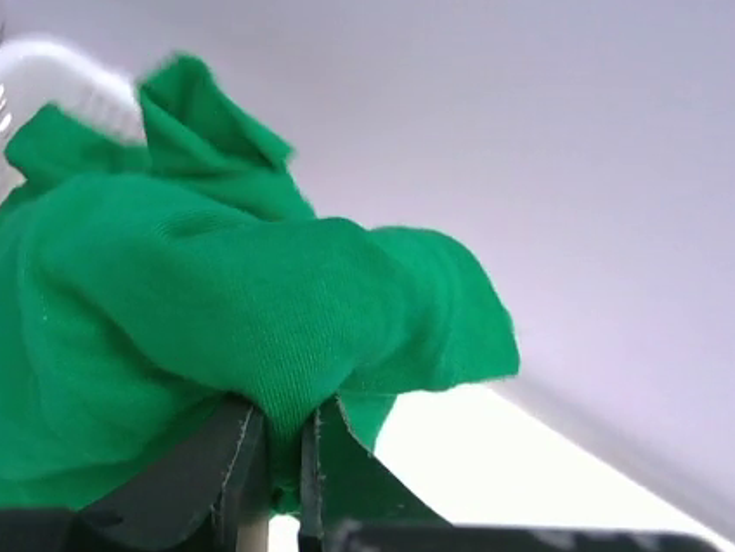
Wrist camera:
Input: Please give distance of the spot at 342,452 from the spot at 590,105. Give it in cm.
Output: 32.8
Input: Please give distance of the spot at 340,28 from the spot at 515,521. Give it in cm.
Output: 47.3
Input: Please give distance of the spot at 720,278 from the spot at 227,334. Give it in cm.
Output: 41.6
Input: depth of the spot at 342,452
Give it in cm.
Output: 9.7
